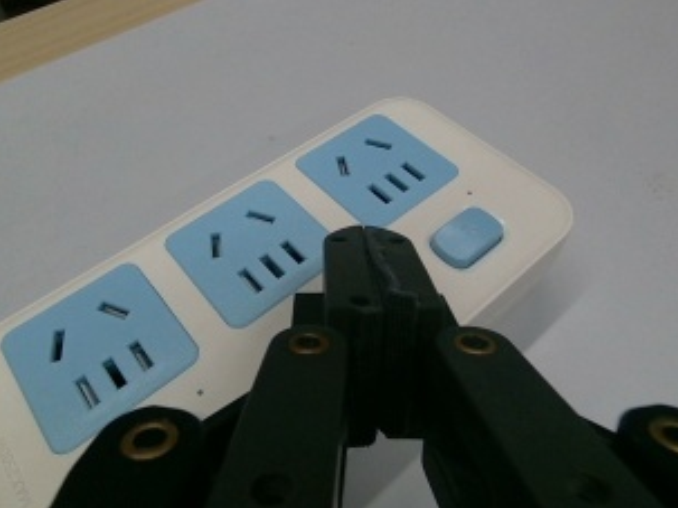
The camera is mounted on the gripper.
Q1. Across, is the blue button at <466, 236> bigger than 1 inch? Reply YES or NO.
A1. NO.

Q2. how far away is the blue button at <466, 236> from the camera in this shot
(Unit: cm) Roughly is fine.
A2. 12

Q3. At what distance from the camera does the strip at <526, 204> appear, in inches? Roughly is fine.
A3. 5

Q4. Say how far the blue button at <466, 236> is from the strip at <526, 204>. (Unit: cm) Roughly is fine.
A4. 2

